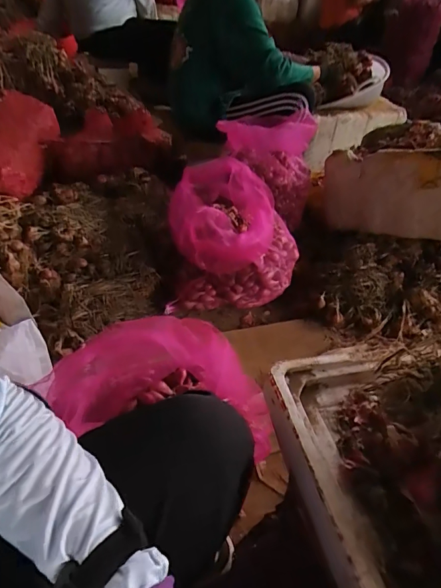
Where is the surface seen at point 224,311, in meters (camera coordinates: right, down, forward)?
(0.011, 0.053, 1.181)

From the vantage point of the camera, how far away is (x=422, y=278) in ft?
4.031

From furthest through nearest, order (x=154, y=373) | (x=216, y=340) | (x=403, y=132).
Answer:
(x=403, y=132) > (x=154, y=373) > (x=216, y=340)

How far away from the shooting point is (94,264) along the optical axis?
1076 mm

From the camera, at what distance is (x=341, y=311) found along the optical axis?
3.659ft

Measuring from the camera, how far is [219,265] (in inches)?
41.16

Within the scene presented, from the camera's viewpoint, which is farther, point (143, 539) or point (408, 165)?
point (408, 165)

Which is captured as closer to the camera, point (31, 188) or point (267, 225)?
point (267, 225)

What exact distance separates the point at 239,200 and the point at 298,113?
0.511 m

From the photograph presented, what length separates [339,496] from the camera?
0.390 m

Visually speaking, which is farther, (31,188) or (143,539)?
(31,188)

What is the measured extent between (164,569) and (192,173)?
1.007 meters

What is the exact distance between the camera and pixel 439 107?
2357 mm

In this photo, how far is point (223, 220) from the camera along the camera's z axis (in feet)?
3.798

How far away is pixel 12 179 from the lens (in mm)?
1135

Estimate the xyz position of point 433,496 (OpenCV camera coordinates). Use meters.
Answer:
(0.207, 0.197, 0.385)

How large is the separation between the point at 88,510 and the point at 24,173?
115.8 cm

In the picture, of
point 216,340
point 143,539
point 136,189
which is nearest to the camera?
point 143,539

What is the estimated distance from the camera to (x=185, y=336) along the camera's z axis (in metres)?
0.706

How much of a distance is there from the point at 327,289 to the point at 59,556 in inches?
39.01

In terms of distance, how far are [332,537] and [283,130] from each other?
1.192m

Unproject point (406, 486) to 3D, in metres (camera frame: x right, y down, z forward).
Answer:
(0.190, 0.198, 0.405)

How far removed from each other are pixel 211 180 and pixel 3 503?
3.274 feet
